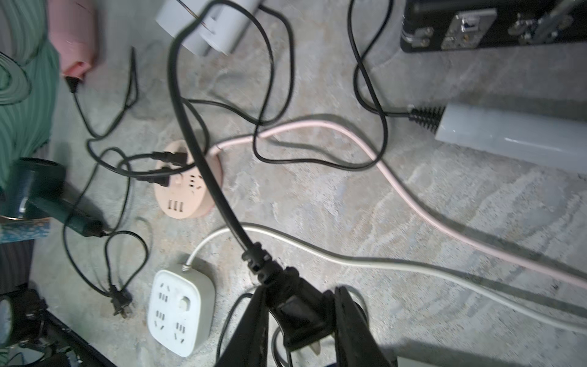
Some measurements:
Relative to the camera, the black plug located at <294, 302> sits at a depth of 83 mm.
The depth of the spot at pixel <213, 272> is 305 mm.
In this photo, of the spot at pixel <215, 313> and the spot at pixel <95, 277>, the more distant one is the spot at pixel <95, 277>.
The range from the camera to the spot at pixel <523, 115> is 164 mm.
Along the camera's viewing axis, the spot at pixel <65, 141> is 481 mm out.
